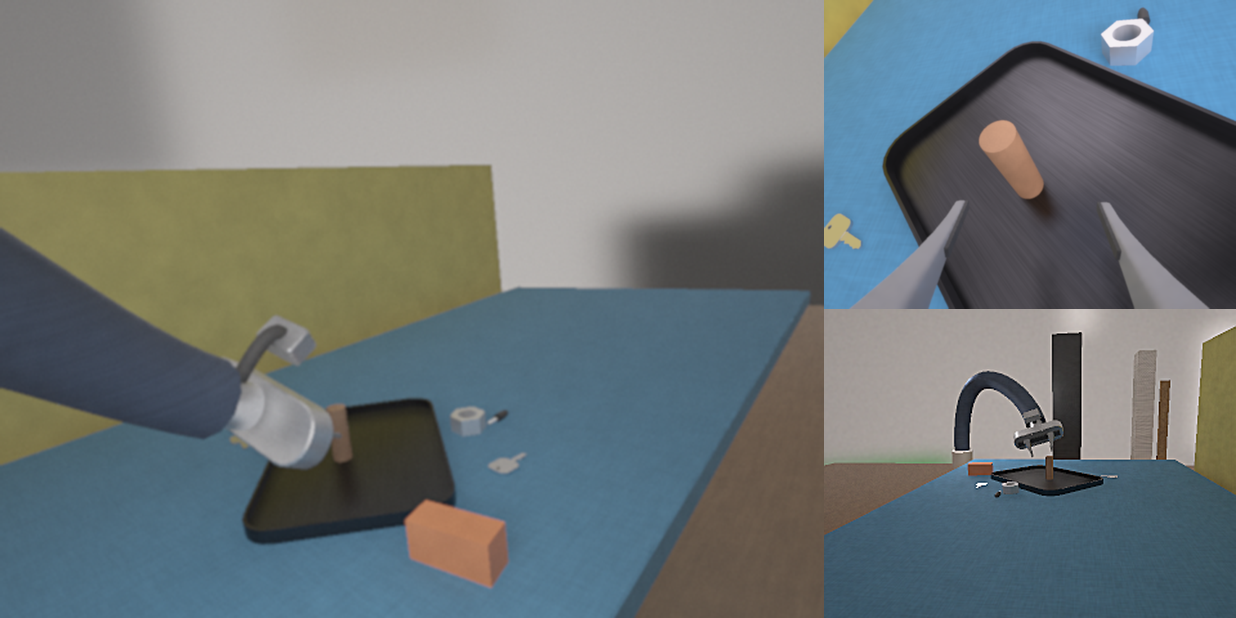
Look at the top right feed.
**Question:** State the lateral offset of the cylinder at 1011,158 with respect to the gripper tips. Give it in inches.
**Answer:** left: 0.5 in

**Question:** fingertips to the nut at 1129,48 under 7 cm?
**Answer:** no

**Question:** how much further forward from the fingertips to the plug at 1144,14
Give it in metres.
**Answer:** approximately 0.190 m

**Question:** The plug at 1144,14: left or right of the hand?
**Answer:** right

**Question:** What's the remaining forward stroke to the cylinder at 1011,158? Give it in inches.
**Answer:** approximately 1.4 in

